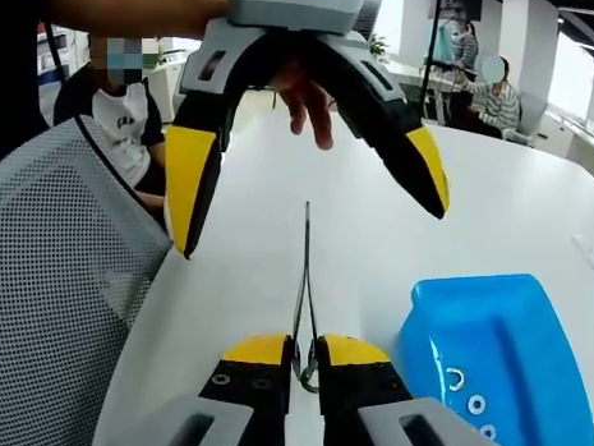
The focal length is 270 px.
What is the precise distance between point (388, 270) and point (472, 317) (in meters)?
0.090

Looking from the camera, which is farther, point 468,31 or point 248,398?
point 468,31

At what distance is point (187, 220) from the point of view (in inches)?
3.94

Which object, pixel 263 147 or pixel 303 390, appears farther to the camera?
pixel 263 147

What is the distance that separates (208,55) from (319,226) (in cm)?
20.6

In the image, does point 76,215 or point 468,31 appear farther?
point 468,31

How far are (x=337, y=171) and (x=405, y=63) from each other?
4.098 metres

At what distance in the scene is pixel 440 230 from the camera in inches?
11.16

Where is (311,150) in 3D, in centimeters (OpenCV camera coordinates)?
(2.3, -12.2, 44.2)

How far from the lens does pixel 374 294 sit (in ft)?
0.711

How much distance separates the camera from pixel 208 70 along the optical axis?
0.110 meters

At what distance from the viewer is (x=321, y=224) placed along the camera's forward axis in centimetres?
29.0

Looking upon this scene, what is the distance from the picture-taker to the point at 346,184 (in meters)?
0.355

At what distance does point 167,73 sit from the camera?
101.68 inches

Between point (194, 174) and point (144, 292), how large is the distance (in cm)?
19.1

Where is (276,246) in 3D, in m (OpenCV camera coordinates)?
(-0.020, 0.022, 0.261)

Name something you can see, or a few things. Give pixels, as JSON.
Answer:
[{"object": "tweezers", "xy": [304, 286]}]

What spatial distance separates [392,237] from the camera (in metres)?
0.275
